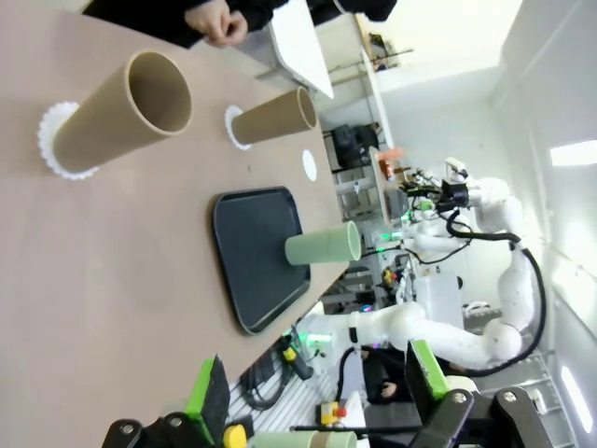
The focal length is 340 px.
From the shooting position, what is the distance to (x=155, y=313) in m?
0.410

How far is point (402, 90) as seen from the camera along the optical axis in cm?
375.3

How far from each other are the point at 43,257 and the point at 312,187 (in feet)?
2.654

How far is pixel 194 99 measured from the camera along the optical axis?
56.0 centimetres

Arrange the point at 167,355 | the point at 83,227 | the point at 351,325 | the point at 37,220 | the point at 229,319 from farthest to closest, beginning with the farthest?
the point at 351,325 → the point at 229,319 → the point at 167,355 → the point at 83,227 → the point at 37,220

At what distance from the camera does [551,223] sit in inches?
121.96

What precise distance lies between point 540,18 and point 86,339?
12.477 feet

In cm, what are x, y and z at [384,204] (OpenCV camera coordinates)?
(61.9, -16.9, 235.3)

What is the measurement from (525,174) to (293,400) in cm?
409.9

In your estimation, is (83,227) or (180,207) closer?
(83,227)

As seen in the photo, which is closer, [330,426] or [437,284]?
[330,426]

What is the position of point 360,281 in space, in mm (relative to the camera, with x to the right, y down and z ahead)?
(556, 461, 2936)

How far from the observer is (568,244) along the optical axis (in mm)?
2744

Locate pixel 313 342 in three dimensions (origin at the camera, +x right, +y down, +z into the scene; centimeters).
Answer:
(5.5, 37.4, 108.5)

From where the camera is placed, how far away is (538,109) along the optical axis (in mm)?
2878

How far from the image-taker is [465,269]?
4.272 m

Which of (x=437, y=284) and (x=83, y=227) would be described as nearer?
(x=83, y=227)

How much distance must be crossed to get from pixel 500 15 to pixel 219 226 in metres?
4.797

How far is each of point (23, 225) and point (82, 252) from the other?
3.11 inches

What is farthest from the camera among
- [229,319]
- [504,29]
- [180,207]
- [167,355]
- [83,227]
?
[504,29]

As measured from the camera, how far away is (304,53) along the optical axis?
4.152ft

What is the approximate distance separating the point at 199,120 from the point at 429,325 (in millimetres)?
849

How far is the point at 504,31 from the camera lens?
3312 mm
